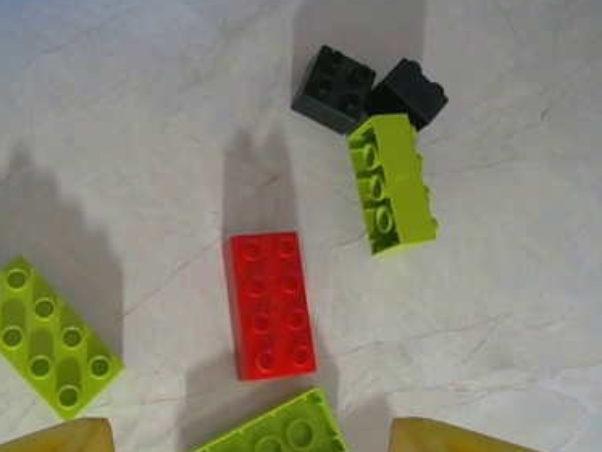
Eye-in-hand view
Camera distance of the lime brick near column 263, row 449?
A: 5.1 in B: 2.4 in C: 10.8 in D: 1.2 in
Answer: C
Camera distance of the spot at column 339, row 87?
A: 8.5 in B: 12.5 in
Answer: B
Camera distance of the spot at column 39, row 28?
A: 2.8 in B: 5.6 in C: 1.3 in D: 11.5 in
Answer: D
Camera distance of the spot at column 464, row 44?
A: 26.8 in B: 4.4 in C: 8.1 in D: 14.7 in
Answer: D
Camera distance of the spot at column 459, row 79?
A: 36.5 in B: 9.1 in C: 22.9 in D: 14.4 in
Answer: D
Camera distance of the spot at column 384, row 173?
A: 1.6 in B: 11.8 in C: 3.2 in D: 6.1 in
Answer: B
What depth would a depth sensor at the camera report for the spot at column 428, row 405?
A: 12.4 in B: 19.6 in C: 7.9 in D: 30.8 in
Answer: A
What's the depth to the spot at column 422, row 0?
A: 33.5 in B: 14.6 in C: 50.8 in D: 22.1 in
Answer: B
